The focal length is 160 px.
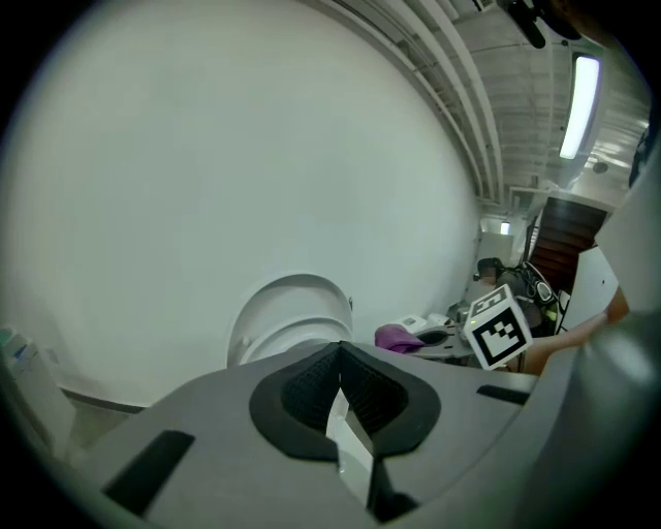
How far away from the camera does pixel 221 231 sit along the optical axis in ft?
1.636

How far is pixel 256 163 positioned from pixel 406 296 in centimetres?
144.5

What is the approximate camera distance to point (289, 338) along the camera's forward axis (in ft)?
1.090

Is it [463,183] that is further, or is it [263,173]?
[463,183]

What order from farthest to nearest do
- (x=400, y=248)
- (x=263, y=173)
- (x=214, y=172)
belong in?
(x=400, y=248), (x=263, y=173), (x=214, y=172)

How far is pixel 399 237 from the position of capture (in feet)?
3.657

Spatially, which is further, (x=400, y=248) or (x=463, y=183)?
(x=463, y=183)

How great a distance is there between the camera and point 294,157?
1.921ft

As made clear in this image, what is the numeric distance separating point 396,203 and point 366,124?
54.2 cm

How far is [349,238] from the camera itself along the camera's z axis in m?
0.855

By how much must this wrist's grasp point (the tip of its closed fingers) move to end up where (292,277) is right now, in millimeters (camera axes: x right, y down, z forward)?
(-121, -18, 270)

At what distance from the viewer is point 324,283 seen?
437mm

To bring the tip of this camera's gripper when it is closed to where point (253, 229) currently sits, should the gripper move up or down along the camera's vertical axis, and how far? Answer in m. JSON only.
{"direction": "up", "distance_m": 0.186}

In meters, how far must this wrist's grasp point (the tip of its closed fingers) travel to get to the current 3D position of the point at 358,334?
1.094

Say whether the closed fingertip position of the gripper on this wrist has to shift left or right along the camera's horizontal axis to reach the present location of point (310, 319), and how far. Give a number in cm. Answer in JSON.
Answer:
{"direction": "left", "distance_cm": 7.6}

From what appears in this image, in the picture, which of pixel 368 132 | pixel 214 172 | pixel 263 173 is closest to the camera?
pixel 214 172

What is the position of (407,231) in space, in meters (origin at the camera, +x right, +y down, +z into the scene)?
(0.543, -0.248, 1.164)

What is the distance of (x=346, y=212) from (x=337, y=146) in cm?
34.6

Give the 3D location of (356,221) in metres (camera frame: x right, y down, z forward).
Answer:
(0.104, -0.234, 0.858)

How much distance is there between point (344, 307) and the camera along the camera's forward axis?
0.475 meters

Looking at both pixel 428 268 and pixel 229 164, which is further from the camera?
pixel 428 268

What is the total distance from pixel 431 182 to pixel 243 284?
65.83 inches

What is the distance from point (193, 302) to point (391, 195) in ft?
4.001

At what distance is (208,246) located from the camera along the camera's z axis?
0.480 m

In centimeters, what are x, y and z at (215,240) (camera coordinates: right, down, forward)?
(-45.6, -8.6, 49.1)

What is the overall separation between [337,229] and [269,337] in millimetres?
613

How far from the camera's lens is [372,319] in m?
1.142
